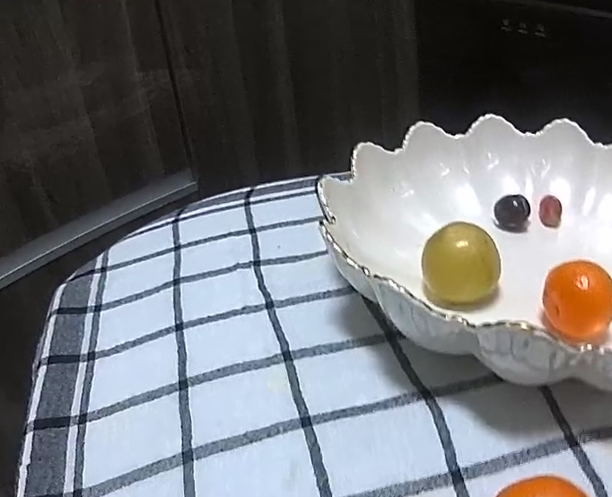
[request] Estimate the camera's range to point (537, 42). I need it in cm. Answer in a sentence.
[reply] It's roughly 68.6 cm from the lens.
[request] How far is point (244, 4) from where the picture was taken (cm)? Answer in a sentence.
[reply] That's 70.7 cm.
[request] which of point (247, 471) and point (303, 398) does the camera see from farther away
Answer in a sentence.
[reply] The farther one is point (303, 398).
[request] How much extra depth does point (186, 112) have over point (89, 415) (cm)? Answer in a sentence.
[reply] Point (186, 112) sits 43.3 cm further back.
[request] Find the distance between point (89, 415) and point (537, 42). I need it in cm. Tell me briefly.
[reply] Roughly 70.8 cm.
